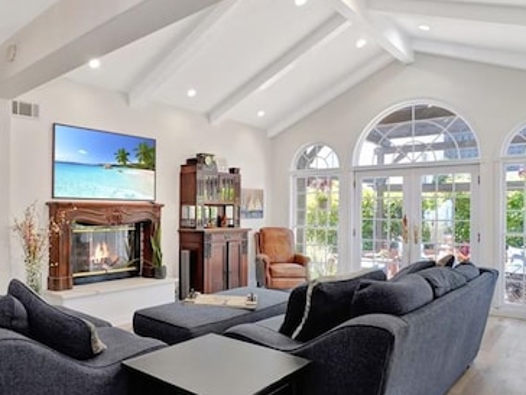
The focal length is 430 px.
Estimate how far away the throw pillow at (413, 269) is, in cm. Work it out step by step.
Endpoints: (390, 278), (436, 263)
Real size ~ 36.8 cm
Size in pixels = sqrt((436 - 390)**2 + (278 - 263)**2) = 48 px
Distance = focal length * real size / size in pixels = 430 * 36.8 / 48 = 329.7 cm
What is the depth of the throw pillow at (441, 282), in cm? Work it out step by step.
Endpoints: (415, 273), (467, 281)
Real size ~ 33.7 cm
Size in pixels = sqrt((467 - 415)**2 + (281 - 273)**2) = 53 px
Distance = focal length * real size / size in pixels = 430 * 33.7 / 53 = 273.4 cm
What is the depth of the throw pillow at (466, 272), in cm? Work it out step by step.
Endpoints: (457, 264), (475, 278)
Real size ~ 17.9 cm
Size in pixels = sqrt((475 - 457)**2 + (278 - 264)**2) = 23 px
Distance = focal length * real size / size in pixels = 430 * 17.9 / 23 = 334.7 cm
